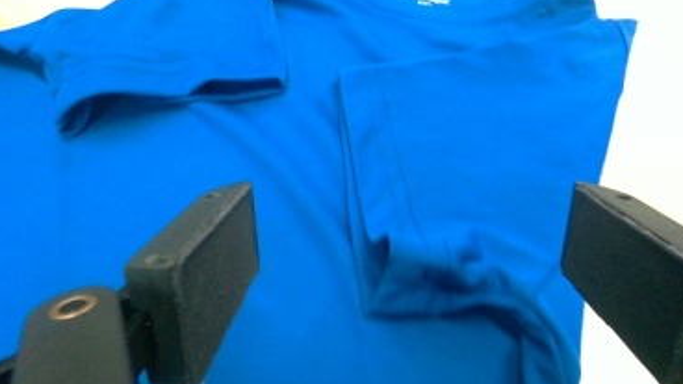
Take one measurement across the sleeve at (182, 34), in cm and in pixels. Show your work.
Real span ≈ 12.2 cm
Opposite edges: (36, 64), (273, 17)
Apparent span = sqrt((273 - 36)^2 + (64 - 17)^2) = 242 px
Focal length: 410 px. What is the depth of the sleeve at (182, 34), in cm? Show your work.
Depth = focal length * real span / apparent span = 410 * 12.2 / 242 = 20.7 cm
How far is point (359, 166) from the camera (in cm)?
17.0
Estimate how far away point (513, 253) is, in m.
0.150
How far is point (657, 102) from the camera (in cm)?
18.8
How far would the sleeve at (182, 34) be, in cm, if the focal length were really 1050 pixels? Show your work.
Depth = focal length * real span / apparent span = 1050 * 12.2 / 242 = 52.9 cm
